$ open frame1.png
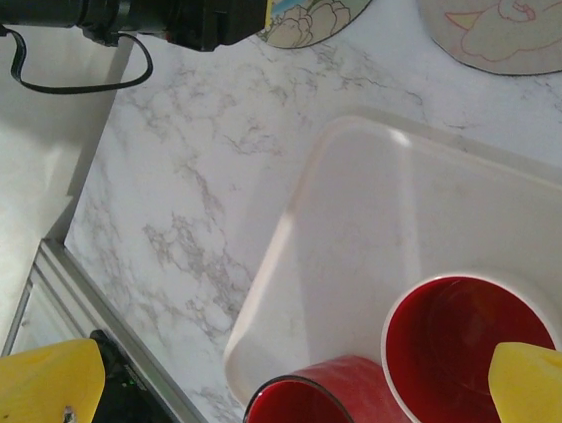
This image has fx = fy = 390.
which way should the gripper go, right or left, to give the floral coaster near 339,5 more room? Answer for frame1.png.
Left.
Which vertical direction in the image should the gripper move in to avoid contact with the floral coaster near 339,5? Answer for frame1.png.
Down.
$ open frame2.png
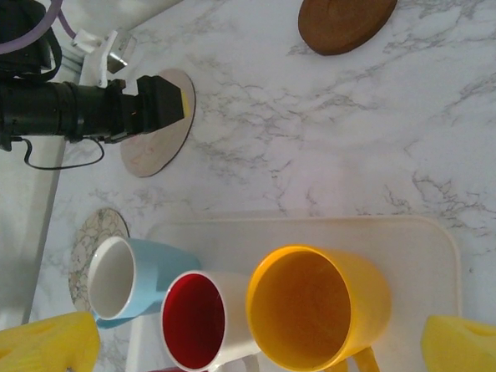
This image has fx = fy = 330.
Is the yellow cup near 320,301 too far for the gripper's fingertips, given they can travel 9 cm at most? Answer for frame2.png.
Yes.
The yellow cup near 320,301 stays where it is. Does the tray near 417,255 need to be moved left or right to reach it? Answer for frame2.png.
Left.
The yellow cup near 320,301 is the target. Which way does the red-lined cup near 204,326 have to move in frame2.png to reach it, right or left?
Right.
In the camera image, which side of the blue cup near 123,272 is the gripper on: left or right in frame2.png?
Right.
